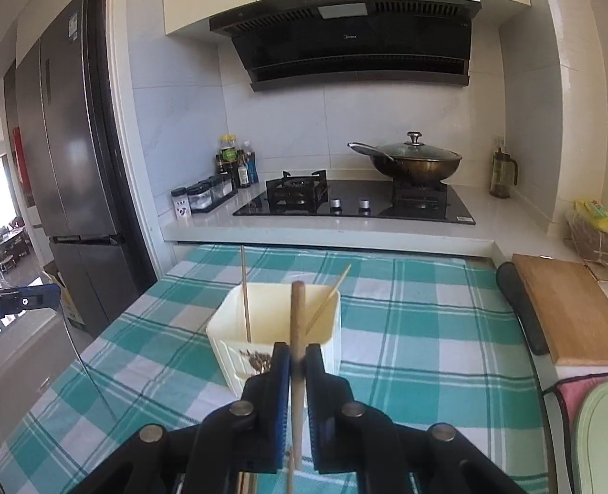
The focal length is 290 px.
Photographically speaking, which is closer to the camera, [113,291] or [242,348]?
[242,348]

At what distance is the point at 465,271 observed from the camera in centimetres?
63.3

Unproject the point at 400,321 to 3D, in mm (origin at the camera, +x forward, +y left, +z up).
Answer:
(514, -181, -136)

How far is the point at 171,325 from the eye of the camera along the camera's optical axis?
0.556 metres

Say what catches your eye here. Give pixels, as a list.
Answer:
- wooden chopstick (297, 325)

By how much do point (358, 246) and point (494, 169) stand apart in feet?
2.358

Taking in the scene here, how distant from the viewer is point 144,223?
0.882 meters

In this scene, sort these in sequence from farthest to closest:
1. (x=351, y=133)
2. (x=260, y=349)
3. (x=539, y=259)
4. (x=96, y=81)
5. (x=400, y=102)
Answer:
(x=351, y=133) > (x=400, y=102) > (x=96, y=81) > (x=539, y=259) > (x=260, y=349)

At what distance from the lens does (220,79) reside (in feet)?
3.986

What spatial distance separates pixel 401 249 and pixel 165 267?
0.794 meters

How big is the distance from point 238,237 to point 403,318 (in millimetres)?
541

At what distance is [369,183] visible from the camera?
1.172 m

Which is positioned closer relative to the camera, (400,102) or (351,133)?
(400,102)

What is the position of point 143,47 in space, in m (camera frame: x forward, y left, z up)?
(0.730, 0.542, 0.712)

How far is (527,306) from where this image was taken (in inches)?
16.09

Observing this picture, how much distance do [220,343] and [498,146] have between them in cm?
127.9

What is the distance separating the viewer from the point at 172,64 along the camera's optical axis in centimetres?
89.5

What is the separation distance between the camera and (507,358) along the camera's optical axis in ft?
1.254
